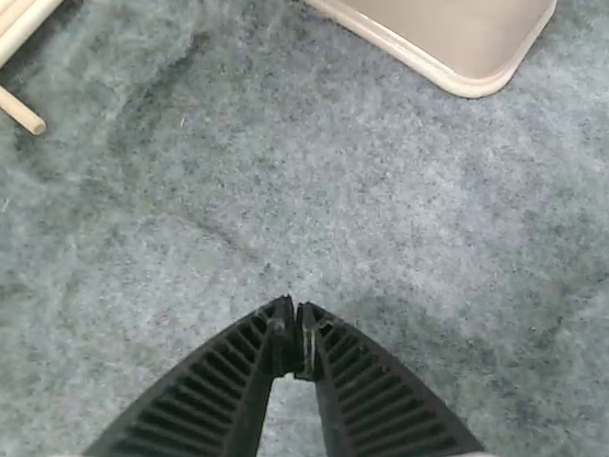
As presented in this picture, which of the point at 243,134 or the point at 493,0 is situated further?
the point at 243,134

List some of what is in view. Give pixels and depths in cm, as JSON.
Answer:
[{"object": "loose chopsticks", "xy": [10, 20], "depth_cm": 17.8}, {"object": "basket", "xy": [454, 36], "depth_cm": 16.8}]

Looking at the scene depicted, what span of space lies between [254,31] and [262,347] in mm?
130

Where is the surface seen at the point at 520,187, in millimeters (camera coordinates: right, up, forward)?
(78, 15, 174)

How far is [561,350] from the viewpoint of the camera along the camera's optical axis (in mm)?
155

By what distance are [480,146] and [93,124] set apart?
137mm

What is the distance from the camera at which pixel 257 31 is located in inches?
7.51

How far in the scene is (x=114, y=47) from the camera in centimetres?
18.6

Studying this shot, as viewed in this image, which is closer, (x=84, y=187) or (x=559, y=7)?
(x=84, y=187)

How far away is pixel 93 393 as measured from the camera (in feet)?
0.49

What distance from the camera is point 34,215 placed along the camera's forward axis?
0.17 m

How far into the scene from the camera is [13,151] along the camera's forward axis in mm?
172

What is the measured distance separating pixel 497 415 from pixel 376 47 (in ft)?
0.45

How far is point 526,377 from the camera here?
153 mm

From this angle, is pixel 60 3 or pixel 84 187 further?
pixel 60 3

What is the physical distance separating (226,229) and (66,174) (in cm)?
5.6

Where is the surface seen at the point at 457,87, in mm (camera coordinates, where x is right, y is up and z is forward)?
(57, 53, 182)

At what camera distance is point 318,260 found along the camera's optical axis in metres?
0.16
